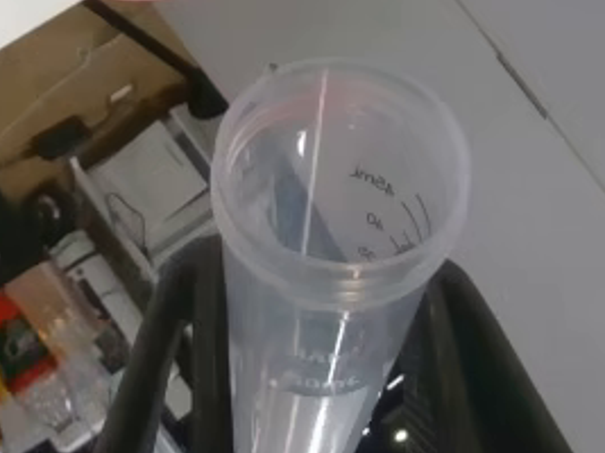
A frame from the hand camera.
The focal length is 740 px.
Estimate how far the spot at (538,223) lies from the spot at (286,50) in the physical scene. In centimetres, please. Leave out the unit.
26.2
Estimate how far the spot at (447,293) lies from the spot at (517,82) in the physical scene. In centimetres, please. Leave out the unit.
34.2
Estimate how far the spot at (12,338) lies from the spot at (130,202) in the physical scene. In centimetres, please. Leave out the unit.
168.1
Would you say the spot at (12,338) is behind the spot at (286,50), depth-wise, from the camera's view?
Yep.
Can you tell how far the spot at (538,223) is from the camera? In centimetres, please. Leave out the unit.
46.5
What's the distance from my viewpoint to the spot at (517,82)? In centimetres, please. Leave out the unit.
42.3
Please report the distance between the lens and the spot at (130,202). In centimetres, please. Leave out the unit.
243.7
